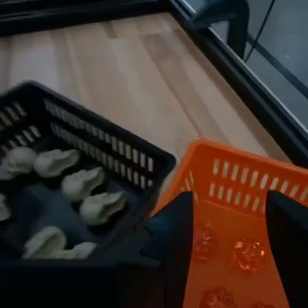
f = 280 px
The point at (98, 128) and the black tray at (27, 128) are 3 inches apart.
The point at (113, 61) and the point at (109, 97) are 3 inches apart.
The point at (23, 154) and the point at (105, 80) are 5 inches apart.
